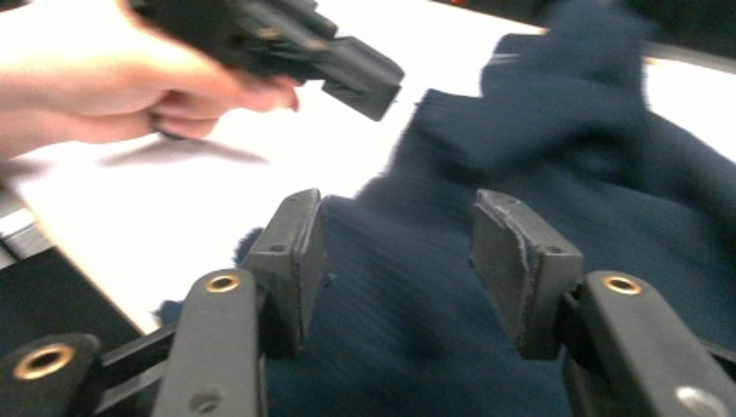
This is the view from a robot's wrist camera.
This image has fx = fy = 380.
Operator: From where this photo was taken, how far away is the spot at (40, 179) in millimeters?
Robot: 221 millimeters
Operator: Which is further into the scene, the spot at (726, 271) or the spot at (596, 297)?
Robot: the spot at (726, 271)
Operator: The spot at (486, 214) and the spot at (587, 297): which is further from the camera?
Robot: the spot at (486, 214)
